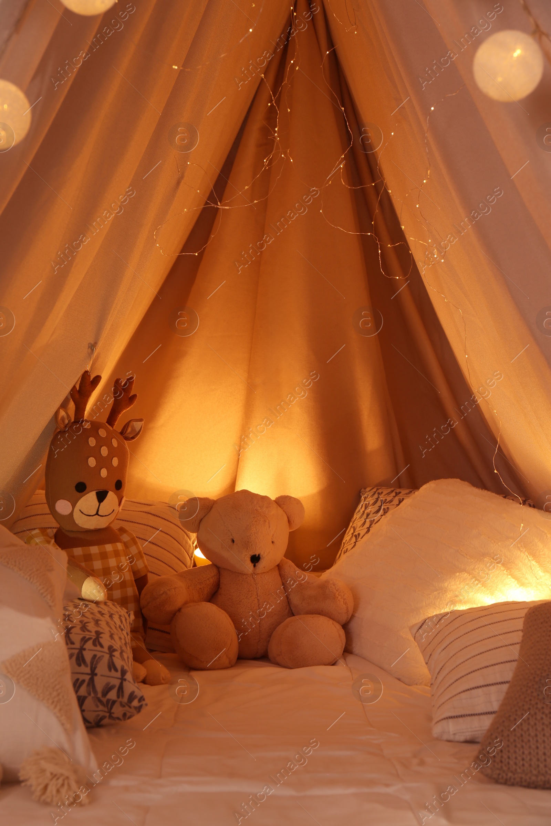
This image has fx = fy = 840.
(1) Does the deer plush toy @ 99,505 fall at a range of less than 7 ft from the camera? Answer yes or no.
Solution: yes
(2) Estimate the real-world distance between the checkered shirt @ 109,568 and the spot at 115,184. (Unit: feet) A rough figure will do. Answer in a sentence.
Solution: The segment joining the checkered shirt @ 109,568 and the spot at 115,184 has a length of 2 ft.
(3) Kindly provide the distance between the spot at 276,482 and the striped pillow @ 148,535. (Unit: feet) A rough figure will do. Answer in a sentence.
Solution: As the crow flies, the spot at 276,482 to the striped pillow @ 148,535 is 1 ft.
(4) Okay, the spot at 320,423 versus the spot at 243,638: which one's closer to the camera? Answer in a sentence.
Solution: Comparing the spot at 320,423 and the spot at 243,638, the smaller distance from the camera belongs to the spot at 243,638.
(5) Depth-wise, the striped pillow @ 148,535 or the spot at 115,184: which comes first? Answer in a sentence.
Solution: Comparing how far the striped pillow @ 148,535 and the spot at 115,184 are from the camera, the nearer is the spot at 115,184.
